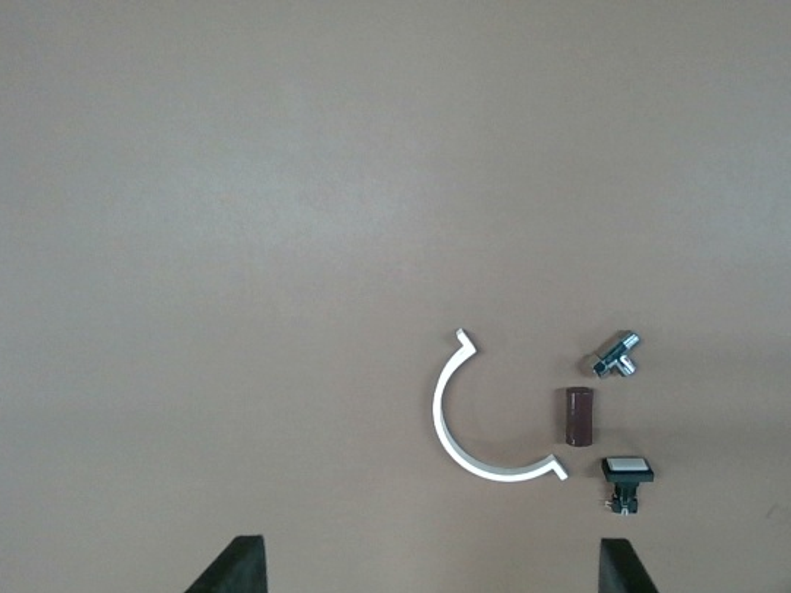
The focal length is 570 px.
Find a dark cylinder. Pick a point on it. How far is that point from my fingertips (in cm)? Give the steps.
Where the fingertips would meet: pixel (432, 570), depth ≈ 16.4 cm
Dark cylinder: pixel (578, 427), depth ≈ 61.0 cm
Forward = object depth − fingertip depth = 61.0 − 16.4 = 44.6 cm
Right of the fingertips ≈ 12.9 cm
Down from the fingertips ≈ 1.4 cm
Distance = √(forward² + right² + down²) = √(44.6² + 12.9² + 1.4²) = 46.4 cm
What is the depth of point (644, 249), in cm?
60.1
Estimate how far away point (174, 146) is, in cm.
59.7
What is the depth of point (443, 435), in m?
0.62
